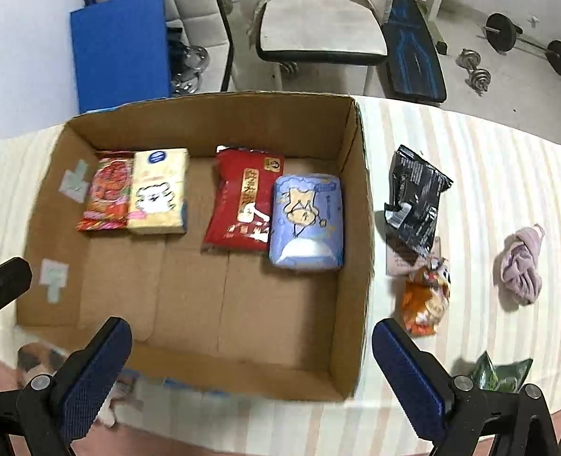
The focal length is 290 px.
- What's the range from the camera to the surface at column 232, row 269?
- 305 mm
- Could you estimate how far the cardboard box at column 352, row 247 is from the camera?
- 245 mm
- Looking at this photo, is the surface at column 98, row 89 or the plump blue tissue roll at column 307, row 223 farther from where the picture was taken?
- The surface at column 98, row 89
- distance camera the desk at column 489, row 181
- 324 mm
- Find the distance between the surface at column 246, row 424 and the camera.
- 268 mm
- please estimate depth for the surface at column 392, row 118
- 351 mm
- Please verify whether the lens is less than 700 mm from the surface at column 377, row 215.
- Yes
